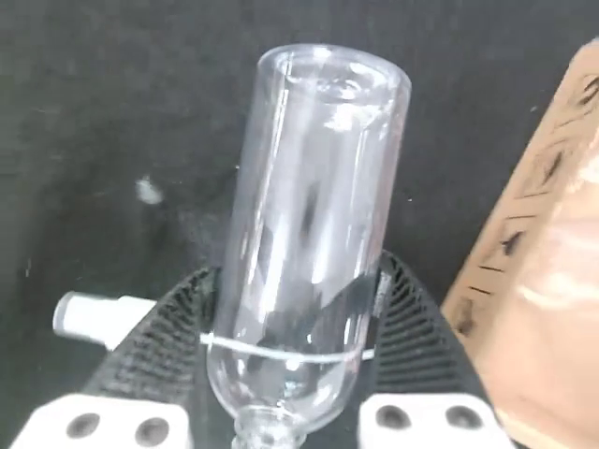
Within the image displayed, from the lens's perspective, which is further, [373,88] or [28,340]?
[28,340]

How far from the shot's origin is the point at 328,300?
5.36 inches

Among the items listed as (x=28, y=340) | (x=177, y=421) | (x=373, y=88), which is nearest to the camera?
(x=177, y=421)

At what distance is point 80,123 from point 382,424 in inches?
6.55

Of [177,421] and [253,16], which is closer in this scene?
[177,421]

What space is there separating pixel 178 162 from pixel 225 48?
2.03 inches

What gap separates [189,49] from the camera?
179mm

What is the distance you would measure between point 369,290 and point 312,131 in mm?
55

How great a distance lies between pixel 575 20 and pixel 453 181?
0.269 feet

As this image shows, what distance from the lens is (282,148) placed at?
0.133 meters

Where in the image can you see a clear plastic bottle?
[314, 178]

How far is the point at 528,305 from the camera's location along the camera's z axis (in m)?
0.178

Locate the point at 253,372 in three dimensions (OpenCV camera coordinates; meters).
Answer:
(-0.013, 0.048, 0.133)

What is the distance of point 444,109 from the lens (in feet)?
0.578

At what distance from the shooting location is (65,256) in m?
0.185

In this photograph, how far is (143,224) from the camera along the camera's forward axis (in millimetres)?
183

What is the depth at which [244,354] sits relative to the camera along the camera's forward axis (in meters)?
0.133

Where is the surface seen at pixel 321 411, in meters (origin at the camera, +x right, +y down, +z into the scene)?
(0.009, 0.060, 0.133)
